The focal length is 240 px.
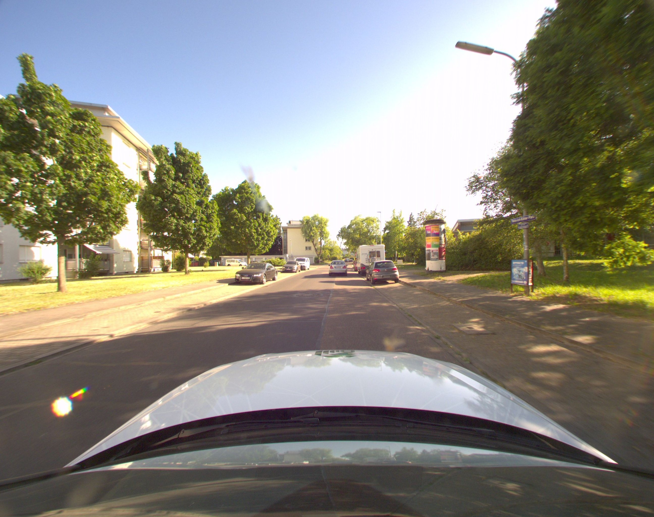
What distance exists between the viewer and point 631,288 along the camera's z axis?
8.87 metres

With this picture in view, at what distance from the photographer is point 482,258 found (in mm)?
20021

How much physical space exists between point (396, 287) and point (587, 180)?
29.3 feet

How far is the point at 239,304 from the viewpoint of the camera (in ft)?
29.6

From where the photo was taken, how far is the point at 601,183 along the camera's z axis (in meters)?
5.24

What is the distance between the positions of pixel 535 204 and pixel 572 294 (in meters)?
3.35

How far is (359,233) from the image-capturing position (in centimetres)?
7165

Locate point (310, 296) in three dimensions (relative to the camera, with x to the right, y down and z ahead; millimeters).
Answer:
(-885, 1629, 10103)

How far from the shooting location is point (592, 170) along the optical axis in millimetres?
5427

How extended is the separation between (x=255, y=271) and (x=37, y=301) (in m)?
9.24

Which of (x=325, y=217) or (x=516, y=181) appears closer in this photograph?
(x=516, y=181)

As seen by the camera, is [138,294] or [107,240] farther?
[107,240]

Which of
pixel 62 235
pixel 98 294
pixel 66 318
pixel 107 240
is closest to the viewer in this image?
pixel 66 318

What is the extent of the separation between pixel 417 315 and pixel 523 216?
5622 millimetres

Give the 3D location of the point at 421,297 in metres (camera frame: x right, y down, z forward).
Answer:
(3.58, 1.60, 9.72)

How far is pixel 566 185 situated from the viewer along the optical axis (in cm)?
561

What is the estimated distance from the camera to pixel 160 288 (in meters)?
12.2

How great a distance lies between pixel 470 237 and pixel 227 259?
53978mm

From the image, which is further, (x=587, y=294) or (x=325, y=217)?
(x=325, y=217)

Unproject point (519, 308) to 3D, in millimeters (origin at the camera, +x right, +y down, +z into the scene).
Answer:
(5059, 1371, 6573)

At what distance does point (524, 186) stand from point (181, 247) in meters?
22.7

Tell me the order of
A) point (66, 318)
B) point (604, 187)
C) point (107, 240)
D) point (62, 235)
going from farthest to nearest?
point (107, 240) > point (62, 235) > point (66, 318) > point (604, 187)

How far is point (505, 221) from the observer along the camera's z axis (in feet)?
44.8
